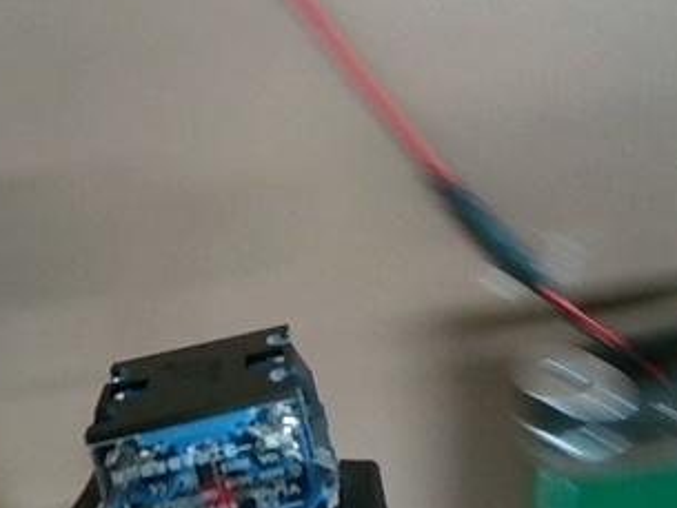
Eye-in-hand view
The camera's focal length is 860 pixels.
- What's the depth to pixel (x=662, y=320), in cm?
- about 30.8 centimetres
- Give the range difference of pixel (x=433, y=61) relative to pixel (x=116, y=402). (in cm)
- about 13.2 centimetres
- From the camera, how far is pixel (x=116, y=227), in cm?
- about 28.1 centimetres
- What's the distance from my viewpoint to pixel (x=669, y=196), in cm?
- about 30.8 centimetres
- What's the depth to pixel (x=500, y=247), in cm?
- about 30.6 centimetres
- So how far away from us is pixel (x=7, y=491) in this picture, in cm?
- about 32.6 centimetres
